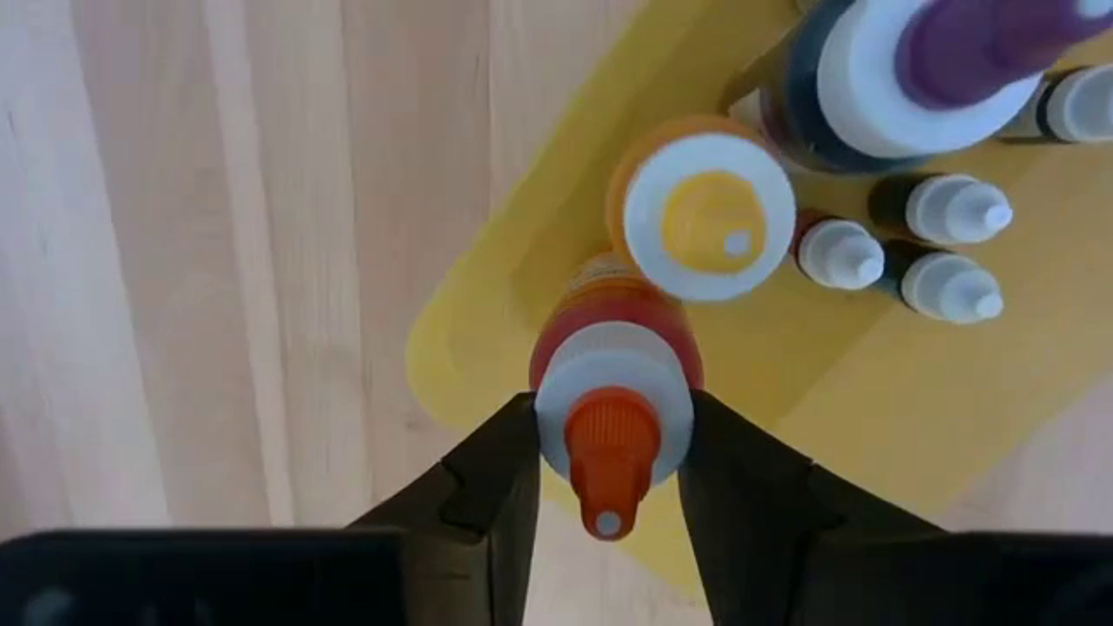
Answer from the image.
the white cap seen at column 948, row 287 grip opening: 1.7cm
